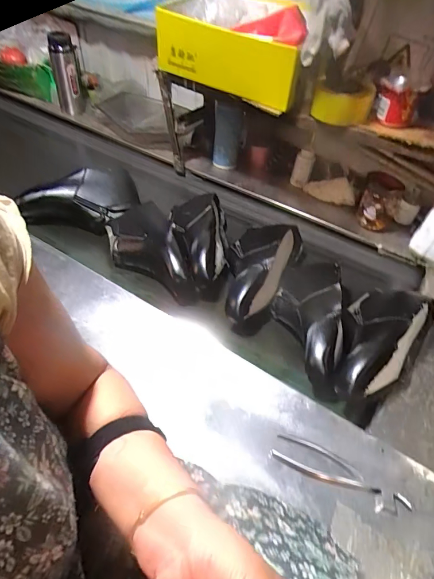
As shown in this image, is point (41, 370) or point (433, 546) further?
point (433, 546)

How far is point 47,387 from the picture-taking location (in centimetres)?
38.3

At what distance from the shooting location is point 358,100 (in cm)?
74.7

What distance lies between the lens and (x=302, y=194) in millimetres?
1061

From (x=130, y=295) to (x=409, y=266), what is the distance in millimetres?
641

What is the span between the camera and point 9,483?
22.8 centimetres

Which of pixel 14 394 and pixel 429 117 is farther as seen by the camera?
pixel 429 117

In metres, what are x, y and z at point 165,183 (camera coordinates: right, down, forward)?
(-0.146, -0.300, 1.090)

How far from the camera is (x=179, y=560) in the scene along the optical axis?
0.250 metres

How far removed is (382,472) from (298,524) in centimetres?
17.6

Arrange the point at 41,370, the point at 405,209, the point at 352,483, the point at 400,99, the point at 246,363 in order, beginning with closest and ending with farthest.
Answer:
the point at 41,370
the point at 352,483
the point at 246,363
the point at 400,99
the point at 405,209

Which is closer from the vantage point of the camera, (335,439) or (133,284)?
(335,439)

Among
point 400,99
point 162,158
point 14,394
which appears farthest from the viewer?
point 162,158

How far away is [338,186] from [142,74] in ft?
2.221

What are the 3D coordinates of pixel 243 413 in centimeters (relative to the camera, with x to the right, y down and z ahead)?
(4.1, 19.1, 59.0)

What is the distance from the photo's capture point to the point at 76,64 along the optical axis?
1.172 meters

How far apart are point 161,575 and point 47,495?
0.092 meters

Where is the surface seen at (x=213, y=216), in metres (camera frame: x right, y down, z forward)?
(-0.008, -0.158, 0.832)

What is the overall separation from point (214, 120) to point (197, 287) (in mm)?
583

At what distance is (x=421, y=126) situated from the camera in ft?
2.530

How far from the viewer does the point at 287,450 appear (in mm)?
561

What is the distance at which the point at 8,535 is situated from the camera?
0.784 feet

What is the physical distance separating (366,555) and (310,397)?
213 mm
